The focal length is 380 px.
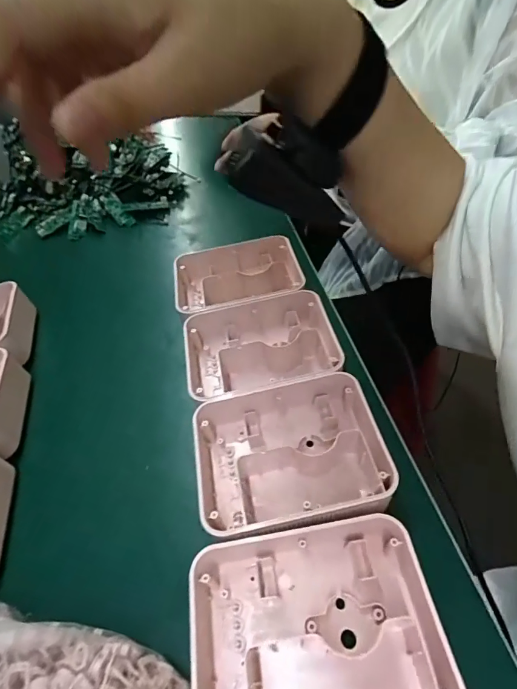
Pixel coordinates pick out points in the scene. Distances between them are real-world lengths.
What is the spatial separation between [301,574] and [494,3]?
1.799ft

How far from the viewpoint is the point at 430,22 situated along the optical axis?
0.410 m

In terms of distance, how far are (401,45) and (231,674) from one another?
583 millimetres

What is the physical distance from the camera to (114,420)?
16.20 inches

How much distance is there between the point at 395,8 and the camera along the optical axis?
1.536ft

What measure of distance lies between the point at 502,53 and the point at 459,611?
0.483 metres

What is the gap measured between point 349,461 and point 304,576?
0.271 feet

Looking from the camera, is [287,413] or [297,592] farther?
[287,413]

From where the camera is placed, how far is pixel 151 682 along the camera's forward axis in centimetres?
20.4

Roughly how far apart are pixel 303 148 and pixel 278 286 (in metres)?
0.217

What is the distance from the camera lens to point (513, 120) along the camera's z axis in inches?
15.01

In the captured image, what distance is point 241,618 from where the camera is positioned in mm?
232

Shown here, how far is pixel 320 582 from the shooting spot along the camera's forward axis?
0.241 metres

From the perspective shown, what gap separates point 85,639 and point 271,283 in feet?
1.040

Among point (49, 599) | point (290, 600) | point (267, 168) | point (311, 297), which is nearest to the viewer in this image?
point (267, 168)

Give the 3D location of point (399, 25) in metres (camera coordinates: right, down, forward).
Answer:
(0.183, -0.412, 0.491)

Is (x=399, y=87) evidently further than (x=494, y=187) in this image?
No

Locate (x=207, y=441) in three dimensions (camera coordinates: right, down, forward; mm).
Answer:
(-41, 78, 306)

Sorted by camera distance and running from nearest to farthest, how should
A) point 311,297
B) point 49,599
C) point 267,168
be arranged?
1. point 267,168
2. point 49,599
3. point 311,297

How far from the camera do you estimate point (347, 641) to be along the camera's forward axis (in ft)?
0.725

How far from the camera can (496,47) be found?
1.251ft

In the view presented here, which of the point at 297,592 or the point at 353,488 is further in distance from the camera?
the point at 353,488

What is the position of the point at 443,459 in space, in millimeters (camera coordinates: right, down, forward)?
(267, 167, 550)
